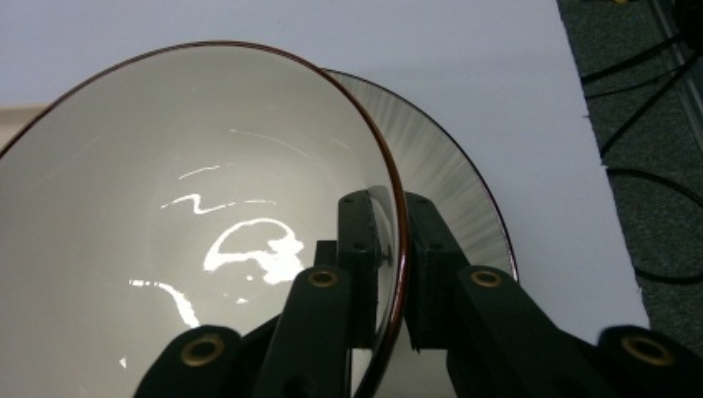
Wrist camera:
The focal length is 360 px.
1. Which is the more faraway one, point (121, 25) or point (244, 304)? Reply in plain English.
Of point (121, 25) and point (244, 304), the one sitting further away is point (121, 25).
2. Which is the more faraway one, point (309, 286) or point (601, 50)? Reply in plain English.
Of point (309, 286) and point (601, 50), the one sitting further away is point (601, 50).
3. Which is the more faraway one, point (450, 269) or point (688, 232)? Reply in plain English.
Of point (450, 269) and point (688, 232), the one sitting further away is point (688, 232).
4. Point (450, 269) and point (309, 286): distance? I need it in mm. A rough figure will do. Reply in plain English.
The straight-line distance between point (450, 269) and point (309, 286) is 29 millimetres.
